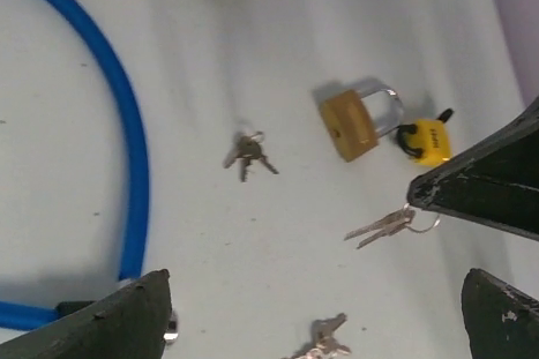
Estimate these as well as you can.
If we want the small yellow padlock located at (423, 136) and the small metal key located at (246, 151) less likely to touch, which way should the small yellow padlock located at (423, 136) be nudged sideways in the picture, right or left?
right
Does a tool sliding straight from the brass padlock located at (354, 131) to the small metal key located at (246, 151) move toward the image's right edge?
no
